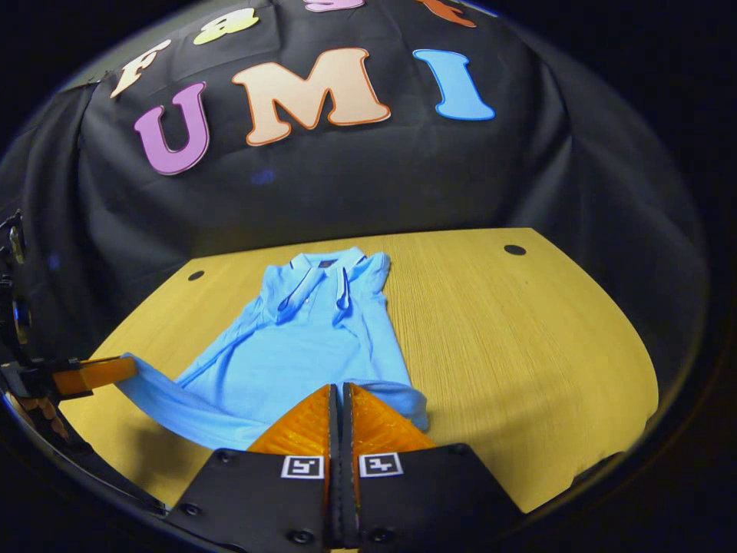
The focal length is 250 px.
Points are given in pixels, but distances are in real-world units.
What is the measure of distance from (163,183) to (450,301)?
763 millimetres

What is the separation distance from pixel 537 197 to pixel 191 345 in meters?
0.98

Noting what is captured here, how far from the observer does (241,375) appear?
281mm

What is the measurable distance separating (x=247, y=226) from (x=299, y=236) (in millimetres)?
155

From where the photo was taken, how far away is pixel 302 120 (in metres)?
0.45

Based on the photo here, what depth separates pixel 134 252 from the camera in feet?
1.64

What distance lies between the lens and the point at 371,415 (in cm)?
10.1

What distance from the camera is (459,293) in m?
0.40

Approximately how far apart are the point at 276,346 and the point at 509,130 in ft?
2.63

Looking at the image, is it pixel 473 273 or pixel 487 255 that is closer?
pixel 473 273

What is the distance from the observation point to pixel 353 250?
54.9cm

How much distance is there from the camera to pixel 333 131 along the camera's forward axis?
477mm

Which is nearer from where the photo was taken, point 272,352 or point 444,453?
point 444,453

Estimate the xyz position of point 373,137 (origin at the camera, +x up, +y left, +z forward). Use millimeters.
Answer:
(373, -23, 493)

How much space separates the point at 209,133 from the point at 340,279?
0.55 m

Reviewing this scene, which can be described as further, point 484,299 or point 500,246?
point 500,246

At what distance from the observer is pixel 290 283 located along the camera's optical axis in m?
0.47

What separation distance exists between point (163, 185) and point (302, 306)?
557 millimetres

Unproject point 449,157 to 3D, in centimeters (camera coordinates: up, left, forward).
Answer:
(33.8, -21.4, 53.0)

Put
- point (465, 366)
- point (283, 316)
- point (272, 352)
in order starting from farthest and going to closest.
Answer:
point (283, 316), point (272, 352), point (465, 366)

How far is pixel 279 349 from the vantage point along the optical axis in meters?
0.33

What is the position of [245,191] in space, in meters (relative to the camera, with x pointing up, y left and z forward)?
(0.260, 0.319, 0.555)

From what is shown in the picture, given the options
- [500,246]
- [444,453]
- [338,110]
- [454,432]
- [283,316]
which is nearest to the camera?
[444,453]
